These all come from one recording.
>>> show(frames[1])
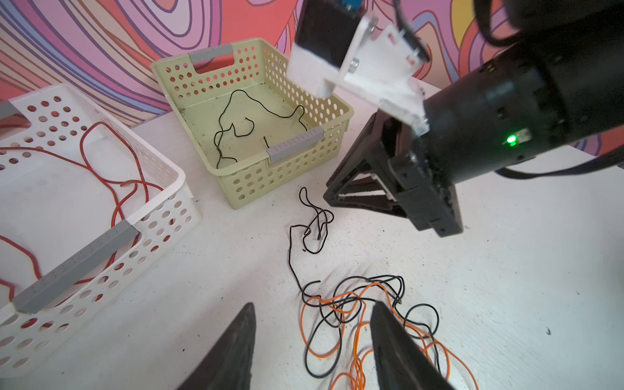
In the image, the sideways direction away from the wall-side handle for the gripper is right.
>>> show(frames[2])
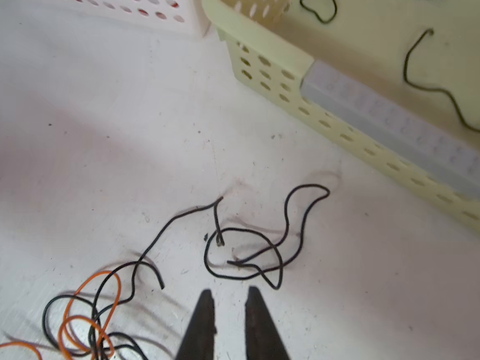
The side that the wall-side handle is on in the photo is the right.
